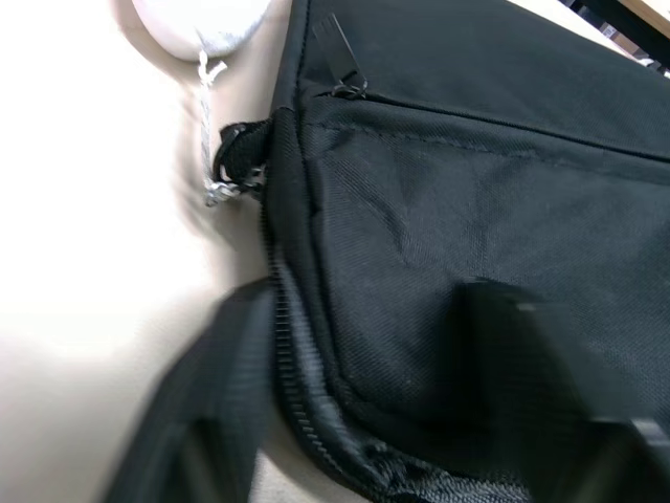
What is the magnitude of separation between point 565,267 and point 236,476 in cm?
9.5

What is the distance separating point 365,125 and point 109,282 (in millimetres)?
77

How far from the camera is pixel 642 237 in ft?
0.40

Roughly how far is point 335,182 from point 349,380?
44 mm

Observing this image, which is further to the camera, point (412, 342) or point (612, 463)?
point (412, 342)

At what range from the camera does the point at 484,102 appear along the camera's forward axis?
0.14m

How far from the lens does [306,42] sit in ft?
0.42

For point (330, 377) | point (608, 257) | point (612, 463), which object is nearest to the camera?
point (612, 463)

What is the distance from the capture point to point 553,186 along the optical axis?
0.404 feet

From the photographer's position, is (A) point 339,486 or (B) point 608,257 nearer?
(A) point 339,486

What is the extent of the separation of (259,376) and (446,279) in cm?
4.9

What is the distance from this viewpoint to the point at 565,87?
0.16 meters

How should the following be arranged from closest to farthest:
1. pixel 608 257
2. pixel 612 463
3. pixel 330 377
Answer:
pixel 612 463, pixel 330 377, pixel 608 257

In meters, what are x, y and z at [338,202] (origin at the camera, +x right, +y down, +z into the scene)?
(0.001, -0.011, 0.094)

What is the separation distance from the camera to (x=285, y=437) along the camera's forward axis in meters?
0.08

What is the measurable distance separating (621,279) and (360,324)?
0.260 ft

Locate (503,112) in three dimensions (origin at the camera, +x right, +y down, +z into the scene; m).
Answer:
(0.055, -0.045, 0.134)

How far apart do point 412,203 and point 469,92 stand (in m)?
0.06

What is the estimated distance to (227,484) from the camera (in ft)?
0.20

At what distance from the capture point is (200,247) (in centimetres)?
11.5

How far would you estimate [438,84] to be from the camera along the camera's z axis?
0.437 feet

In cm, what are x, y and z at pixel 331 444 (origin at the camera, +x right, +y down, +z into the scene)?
(-0.1, 3.6, 7.6)

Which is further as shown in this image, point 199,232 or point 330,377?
point 199,232
